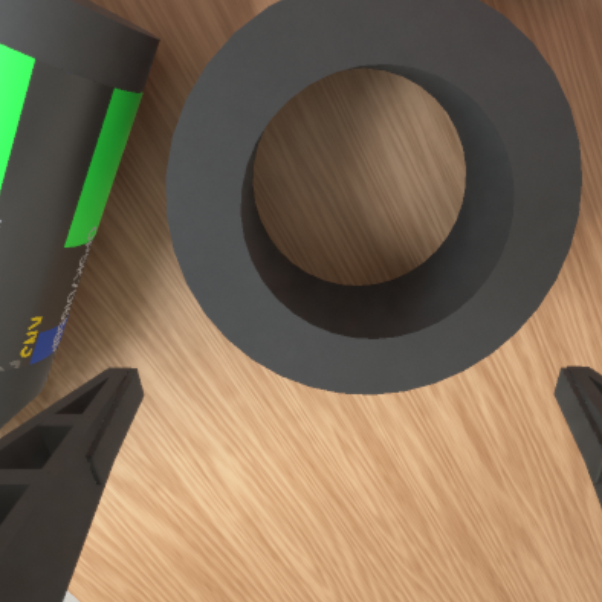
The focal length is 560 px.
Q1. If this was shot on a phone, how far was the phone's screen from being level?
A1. 21 degrees

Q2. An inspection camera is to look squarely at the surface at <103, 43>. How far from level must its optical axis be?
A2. 42 degrees

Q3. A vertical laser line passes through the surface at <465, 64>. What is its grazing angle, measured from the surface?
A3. 90 degrees

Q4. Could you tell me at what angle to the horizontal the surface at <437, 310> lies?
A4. 90 degrees

